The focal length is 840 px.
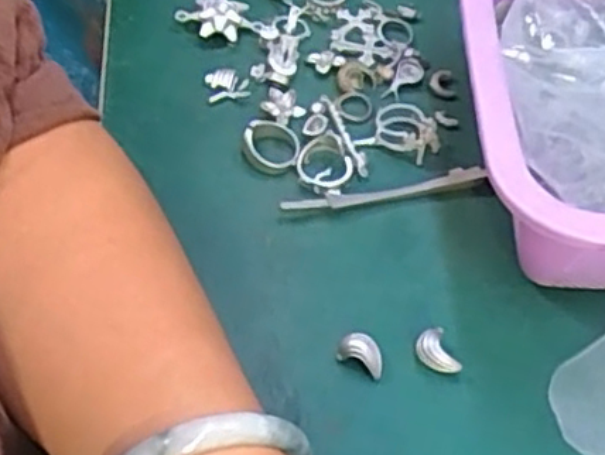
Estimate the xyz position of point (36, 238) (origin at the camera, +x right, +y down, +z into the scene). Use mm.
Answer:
(-89, 4, 284)

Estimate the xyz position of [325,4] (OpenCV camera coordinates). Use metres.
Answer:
(0.013, -0.120, 0.456)

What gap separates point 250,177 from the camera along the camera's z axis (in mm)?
388

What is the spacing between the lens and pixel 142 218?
30.6cm

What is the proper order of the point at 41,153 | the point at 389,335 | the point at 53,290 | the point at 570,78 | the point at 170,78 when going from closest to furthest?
the point at 53,290, the point at 41,153, the point at 389,335, the point at 570,78, the point at 170,78

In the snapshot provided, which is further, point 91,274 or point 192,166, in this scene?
point 192,166

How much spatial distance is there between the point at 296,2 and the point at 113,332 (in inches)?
10.00

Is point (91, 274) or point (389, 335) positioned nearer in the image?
point (91, 274)

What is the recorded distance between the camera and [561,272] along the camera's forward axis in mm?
330

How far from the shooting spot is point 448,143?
409 millimetres

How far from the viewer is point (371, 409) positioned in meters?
0.328

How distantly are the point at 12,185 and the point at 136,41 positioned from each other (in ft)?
0.549

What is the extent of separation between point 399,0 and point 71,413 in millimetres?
297

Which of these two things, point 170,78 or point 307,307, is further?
point 170,78

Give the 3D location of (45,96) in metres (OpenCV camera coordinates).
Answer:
(-0.094, -0.048, 0.313)

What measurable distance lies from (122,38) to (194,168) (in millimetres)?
94

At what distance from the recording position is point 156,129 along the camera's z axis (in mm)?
407

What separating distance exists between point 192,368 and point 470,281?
145mm

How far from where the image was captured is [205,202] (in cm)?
38.0

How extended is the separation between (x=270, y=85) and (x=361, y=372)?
0.158 meters

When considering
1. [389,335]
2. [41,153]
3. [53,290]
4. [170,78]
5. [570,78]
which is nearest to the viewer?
[53,290]

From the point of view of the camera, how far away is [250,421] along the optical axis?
25.0cm

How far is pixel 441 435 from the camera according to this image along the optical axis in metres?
0.321
